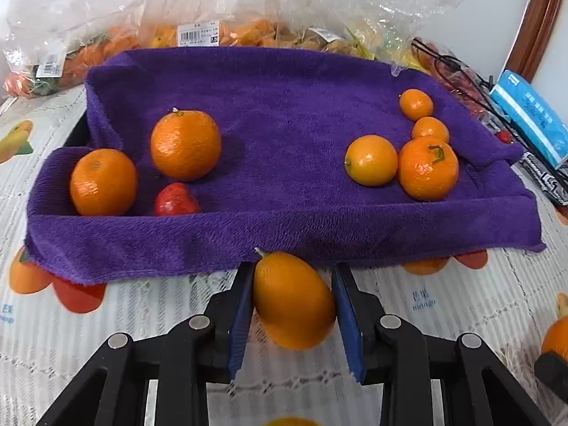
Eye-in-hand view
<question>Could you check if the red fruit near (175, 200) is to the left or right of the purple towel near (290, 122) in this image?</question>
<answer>Left</answer>
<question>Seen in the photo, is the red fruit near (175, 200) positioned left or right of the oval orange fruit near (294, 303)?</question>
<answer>Left</answer>
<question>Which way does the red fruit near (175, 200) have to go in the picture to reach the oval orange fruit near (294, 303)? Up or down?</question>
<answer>Down</answer>
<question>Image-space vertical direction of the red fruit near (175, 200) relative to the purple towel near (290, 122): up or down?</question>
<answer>Down</answer>
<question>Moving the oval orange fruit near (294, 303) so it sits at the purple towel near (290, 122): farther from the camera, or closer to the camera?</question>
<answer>Farther</answer>
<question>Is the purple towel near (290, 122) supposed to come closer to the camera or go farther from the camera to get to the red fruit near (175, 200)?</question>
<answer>Closer</answer>
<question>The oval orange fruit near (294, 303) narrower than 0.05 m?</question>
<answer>Yes</answer>
